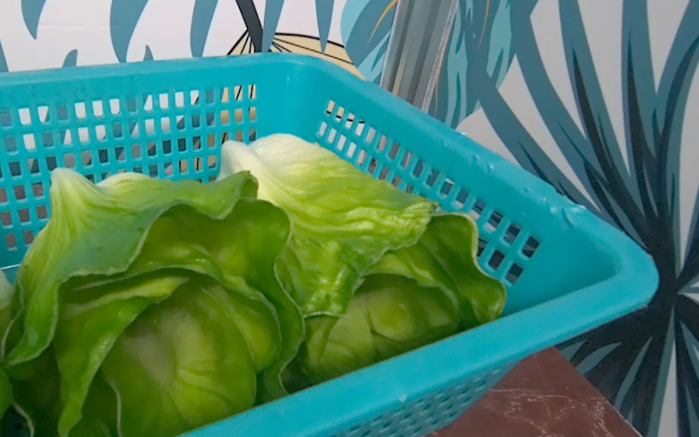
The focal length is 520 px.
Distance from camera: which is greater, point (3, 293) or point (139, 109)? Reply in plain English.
Point (139, 109) sits farther back.
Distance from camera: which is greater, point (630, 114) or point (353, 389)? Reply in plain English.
Point (630, 114) sits farther back.
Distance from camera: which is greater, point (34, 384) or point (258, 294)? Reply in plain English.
Point (258, 294) sits farther back.
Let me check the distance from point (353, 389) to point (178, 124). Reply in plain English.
approx 24.7 cm
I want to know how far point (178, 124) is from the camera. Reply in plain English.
Approximately 33.9 cm.
